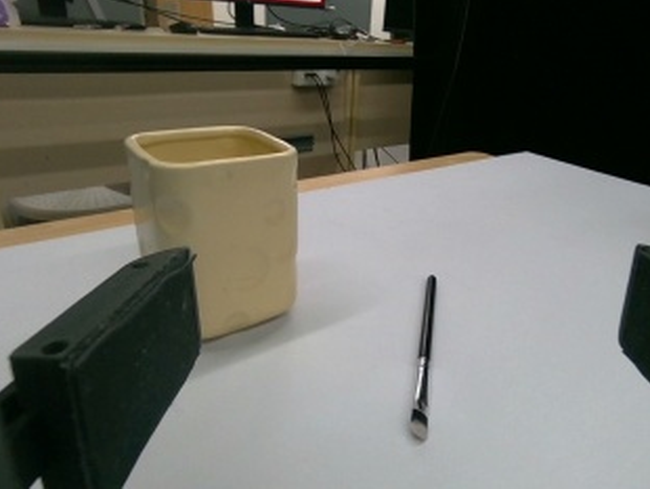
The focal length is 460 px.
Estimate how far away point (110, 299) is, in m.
0.071
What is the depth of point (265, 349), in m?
0.266
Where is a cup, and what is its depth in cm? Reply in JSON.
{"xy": [212, 173], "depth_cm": 22.7}
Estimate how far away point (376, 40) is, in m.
1.863
